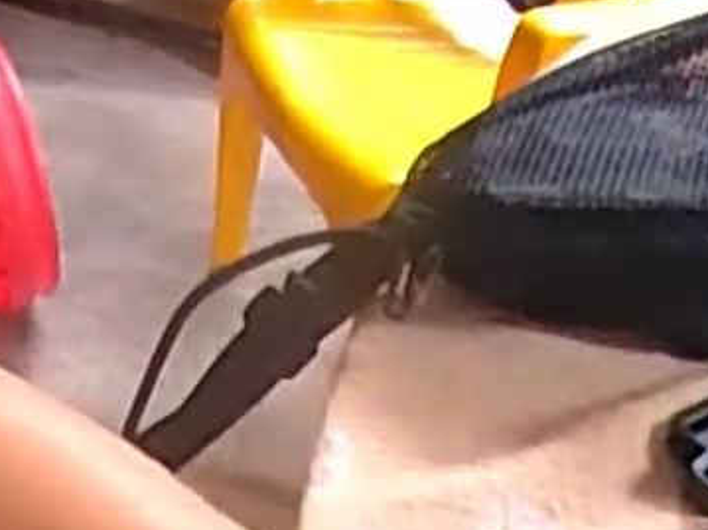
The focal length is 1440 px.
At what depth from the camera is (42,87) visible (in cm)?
197.7

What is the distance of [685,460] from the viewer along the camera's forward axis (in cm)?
44.5

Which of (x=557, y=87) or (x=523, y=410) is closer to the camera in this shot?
(x=523, y=410)

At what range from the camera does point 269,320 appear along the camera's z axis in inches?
20.28

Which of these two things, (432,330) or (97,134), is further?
(97,134)

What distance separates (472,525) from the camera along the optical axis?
42.0cm

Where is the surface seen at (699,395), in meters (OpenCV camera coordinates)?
(0.112, 0.043, 0.462)

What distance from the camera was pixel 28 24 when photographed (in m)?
2.052

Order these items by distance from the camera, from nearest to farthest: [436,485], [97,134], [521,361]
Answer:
[436,485]
[521,361]
[97,134]

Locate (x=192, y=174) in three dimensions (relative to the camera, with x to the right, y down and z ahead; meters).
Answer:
(-0.214, -0.122, 1.945)

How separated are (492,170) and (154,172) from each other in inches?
58.89

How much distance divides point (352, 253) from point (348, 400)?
0.057 m

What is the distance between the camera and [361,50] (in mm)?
1506

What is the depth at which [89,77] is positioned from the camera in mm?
1998

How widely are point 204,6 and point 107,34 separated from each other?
0.144m

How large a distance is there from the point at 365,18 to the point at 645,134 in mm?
1061

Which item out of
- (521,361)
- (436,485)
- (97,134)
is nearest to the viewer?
(436,485)

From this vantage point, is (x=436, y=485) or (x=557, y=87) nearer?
(x=436, y=485)

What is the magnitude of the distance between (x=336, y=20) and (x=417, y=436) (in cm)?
110.6

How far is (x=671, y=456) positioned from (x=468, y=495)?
7.0 centimetres

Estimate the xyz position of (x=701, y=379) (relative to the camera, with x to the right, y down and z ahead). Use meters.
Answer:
(0.114, 0.038, 0.467)

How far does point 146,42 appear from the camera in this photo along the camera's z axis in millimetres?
2051

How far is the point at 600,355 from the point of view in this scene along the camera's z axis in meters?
0.490
